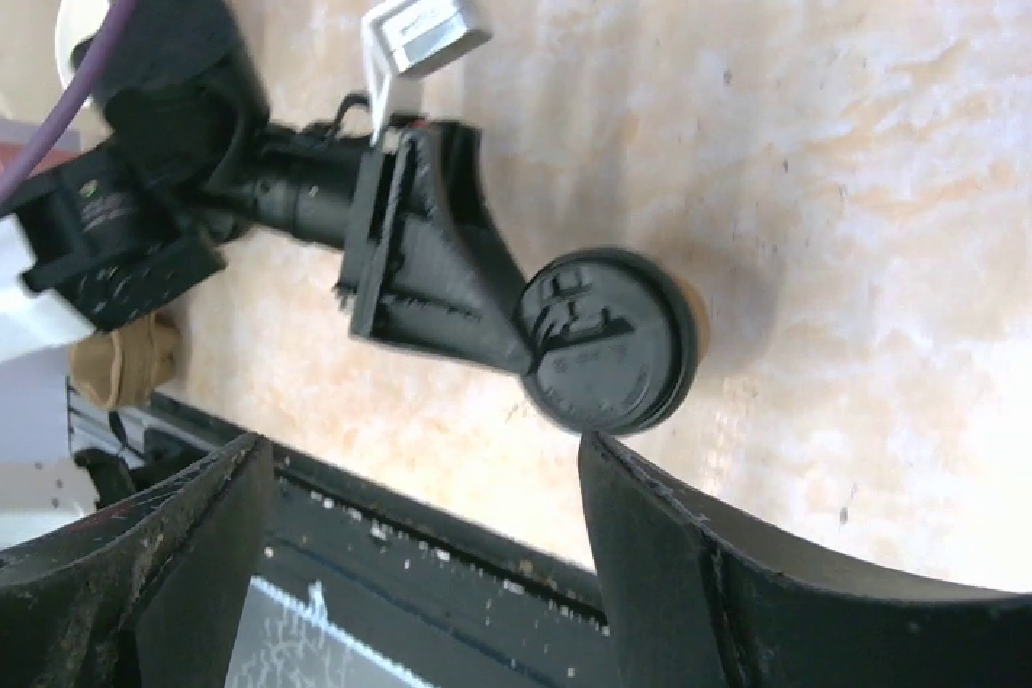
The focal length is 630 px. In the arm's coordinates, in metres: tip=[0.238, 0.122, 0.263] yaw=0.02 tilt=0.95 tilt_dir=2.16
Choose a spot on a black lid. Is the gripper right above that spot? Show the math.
Black lid: pixel (605, 312)
Spot straight below the gripper: (641, 369)
Offset right in the image ≈ -0.017 m
Offset up in the image ≈ 0.024 m
Image right, in the arm's axes = (cos(yaw), sin(yaw)) = (cos(0.02), sin(0.02)) = (1.000, 0.020)
Image up, in the arm's axes = (-sin(yaw), cos(yaw)) = (-0.020, 1.000)
Move = offset right · image right + offset up · image up = -0.017 · (1.000, 0.020) + 0.024 · (-0.020, 1.000) = (-0.017, 0.024) m
Goal = tip + move = (0.238, 0.122) + (-0.017, 0.024) = (0.221, 0.146) m
Length of the move = √((-0.017)² + 0.024²) = 0.029 m
Lined up (within 0.02 m)? 0.029 ≥ 0.02, so no
